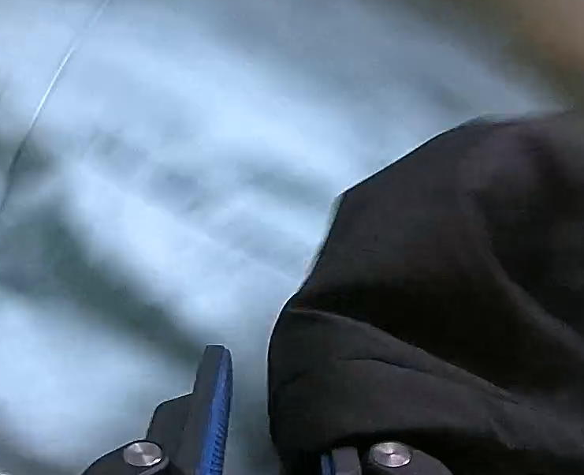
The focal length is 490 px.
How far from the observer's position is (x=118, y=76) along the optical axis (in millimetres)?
191

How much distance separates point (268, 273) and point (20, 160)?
0.110 m

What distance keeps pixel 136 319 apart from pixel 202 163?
73 millimetres

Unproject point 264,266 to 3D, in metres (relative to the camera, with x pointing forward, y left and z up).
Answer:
(0.206, 0.012, -0.012)

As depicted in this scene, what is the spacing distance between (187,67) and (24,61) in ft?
0.252

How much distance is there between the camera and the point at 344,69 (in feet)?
0.899

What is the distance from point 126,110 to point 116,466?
15.1cm

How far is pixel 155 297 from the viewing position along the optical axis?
0.565ft

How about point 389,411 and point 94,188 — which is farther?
point 94,188

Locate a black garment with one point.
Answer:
(476, 293)

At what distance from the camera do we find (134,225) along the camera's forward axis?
174 mm

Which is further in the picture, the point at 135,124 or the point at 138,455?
the point at 135,124

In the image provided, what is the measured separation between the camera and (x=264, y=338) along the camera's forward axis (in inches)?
7.66

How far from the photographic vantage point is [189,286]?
0.594 feet

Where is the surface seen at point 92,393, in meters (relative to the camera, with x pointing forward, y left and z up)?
(0.150, 0.067, -0.053)

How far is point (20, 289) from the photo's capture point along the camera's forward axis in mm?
146

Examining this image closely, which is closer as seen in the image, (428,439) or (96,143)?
(428,439)

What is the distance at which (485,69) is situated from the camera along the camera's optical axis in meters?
0.351
